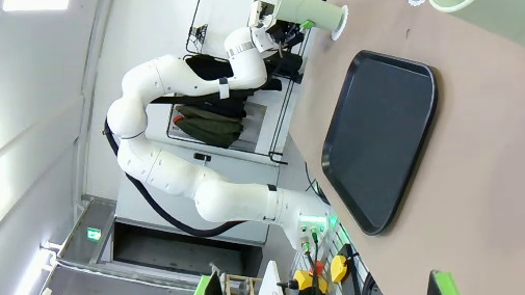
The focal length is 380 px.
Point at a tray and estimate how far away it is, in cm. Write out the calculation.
Location: (382, 139)
Edges: (352, 214), (402, 60)
Size in the image = √((402 − 352)² + (214 − 60)²) = 162 px
Real size ≈ 26.5 cm
Distance = focal length × real size / size in the image = 380 × 26.5 / 162 = 62.2 cm
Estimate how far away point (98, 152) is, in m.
4.02
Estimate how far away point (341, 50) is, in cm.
86.1
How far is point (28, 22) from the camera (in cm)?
198.4
